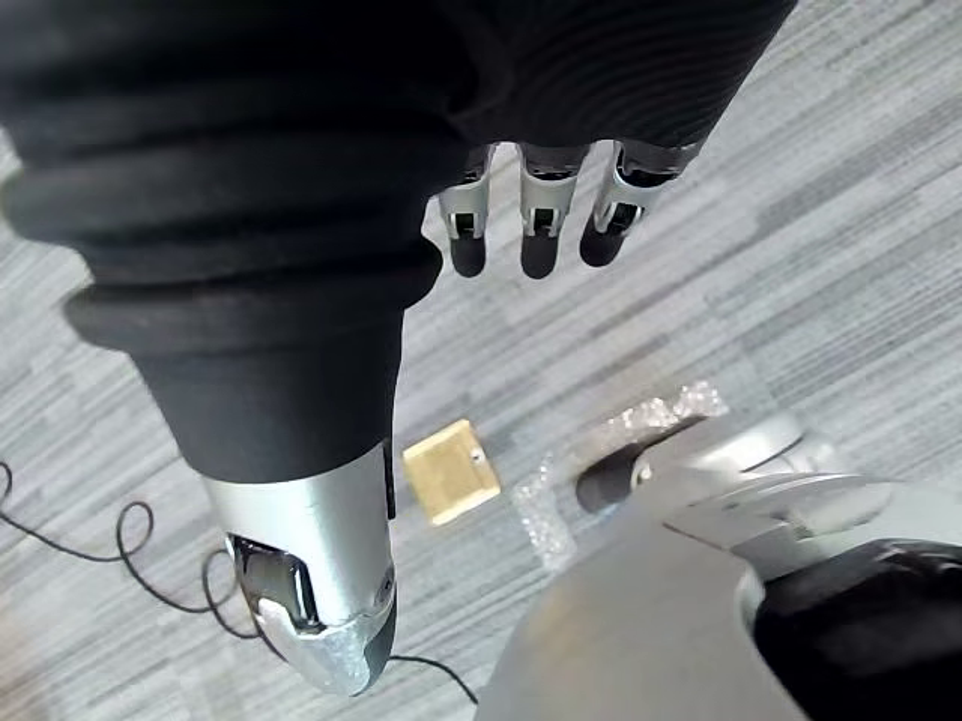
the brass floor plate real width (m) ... 0.116
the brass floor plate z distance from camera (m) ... 0.655
